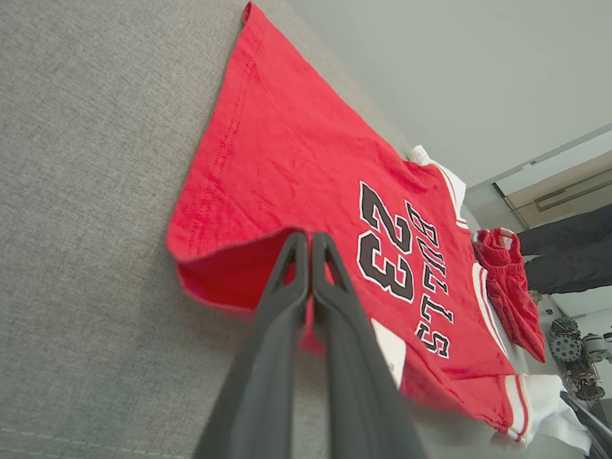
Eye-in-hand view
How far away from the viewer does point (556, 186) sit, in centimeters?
316.3 cm
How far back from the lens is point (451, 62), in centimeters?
70.0 cm
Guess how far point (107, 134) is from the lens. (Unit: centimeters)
14.6 cm
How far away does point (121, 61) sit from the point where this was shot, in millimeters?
160 mm
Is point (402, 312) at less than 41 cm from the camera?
Yes
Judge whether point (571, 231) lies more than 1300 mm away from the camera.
Yes
